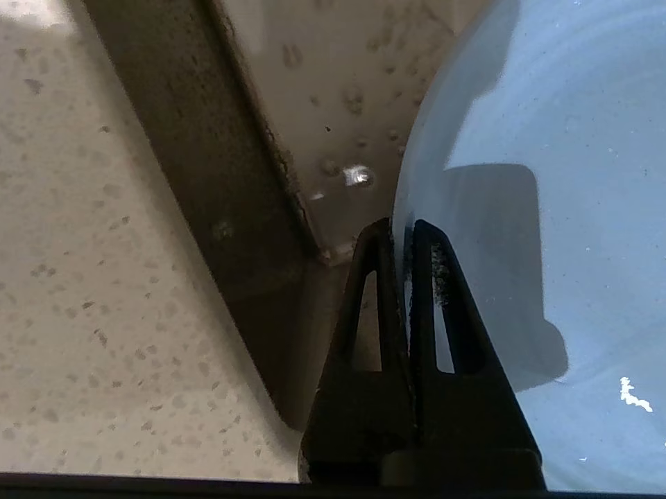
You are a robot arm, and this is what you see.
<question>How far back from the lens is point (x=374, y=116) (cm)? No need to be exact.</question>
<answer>about 32 cm</answer>
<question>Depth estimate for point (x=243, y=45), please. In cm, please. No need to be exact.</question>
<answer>about 31 cm</answer>
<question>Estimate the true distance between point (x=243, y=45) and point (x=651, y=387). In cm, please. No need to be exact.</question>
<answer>about 30 cm</answer>
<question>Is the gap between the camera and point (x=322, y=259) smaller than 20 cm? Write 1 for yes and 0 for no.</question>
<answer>0</answer>
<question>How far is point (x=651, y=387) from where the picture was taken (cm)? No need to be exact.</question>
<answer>about 16 cm</answer>
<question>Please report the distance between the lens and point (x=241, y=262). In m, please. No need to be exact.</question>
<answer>about 0.18 m</answer>
